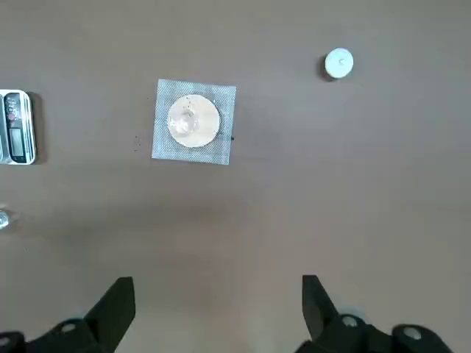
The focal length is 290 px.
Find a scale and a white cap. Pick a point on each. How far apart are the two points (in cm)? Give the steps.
Scale: at (17, 134), depth ~ 57.0 cm
White cap: at (339, 60), depth ~ 51.9 cm
Difference in the image plane ~ 64.4 cm
Depth difference = 57.0 - 51.9 = 5.1 cm
Distance = sqrt(difference in the image plane**2 + depth difference**2) = sqrt(64.4**2 + 5.1**2) = 64.6 cm
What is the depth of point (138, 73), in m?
0.568
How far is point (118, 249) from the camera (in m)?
0.631
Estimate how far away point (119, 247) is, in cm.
63.0
